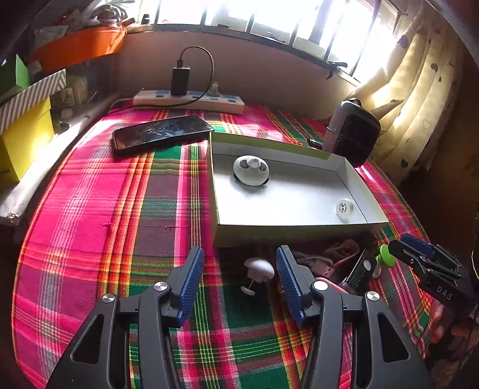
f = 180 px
Quick check: width of the white round gadget located at (250, 169)?
That'd be about 0.045 meters.
From where the camera stands, is the white round gadget located at (250, 169) or the black remote located at (361, 270) closer?
That would be the black remote.
need distance the phone located at (161, 133) to the shallow white box located at (287, 230)
Roughly 0.221 meters.
Depth-wise, the ribbed cap located at (344, 207) or the power strip located at (190, 96): which comes first?
the ribbed cap
